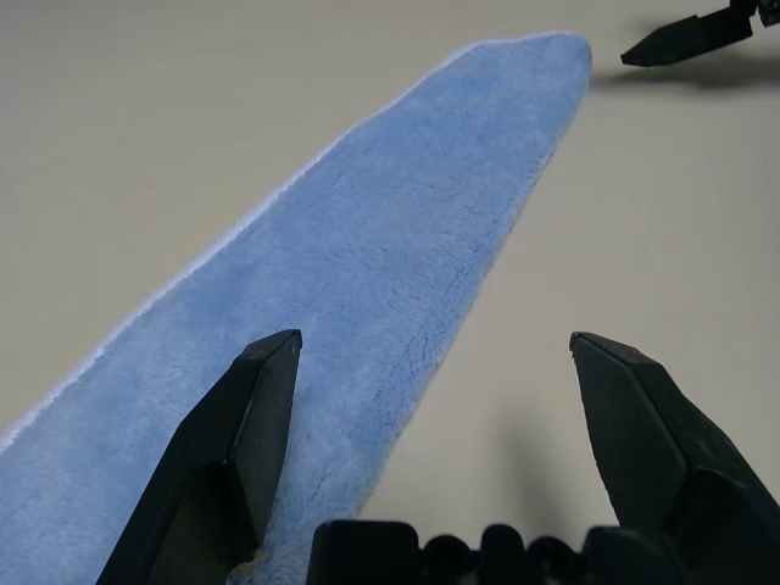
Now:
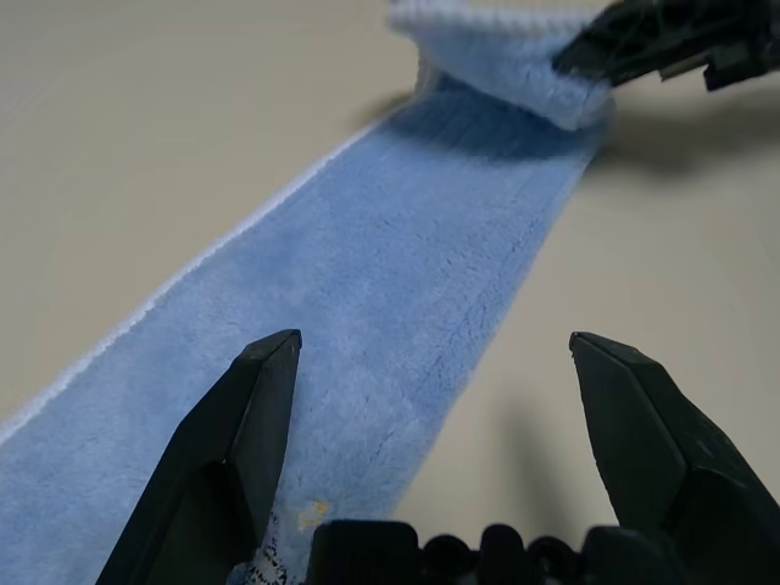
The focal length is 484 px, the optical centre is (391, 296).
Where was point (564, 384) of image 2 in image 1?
[508, 410]
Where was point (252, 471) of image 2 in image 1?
on the gripper
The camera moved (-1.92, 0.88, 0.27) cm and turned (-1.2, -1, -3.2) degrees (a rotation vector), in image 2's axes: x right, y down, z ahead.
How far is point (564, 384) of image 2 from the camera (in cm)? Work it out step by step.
Same point in image 1: (508, 410)
Lens distortion: small
Corrected for the turn = (508, 410) rotated by (1.2, 1, 3.2) degrees = (510, 406)
Shift in x = 510 - 564 = -54 px
Pixels from centre = 510 - 391 = 119 px
Depth = (focal length * move right - pixels from centre * move ahead) / shift = (484 * (-1.92) - 119 * 0.27) / (-54) = (-929.28 - 32.13) / (-54) = -961.41 / (-54) = 17.8 cm
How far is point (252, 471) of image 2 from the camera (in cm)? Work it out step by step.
Same point in image 1: it moves with the camera, so can't triangulate
Estimated depth ~ 7.9 cm
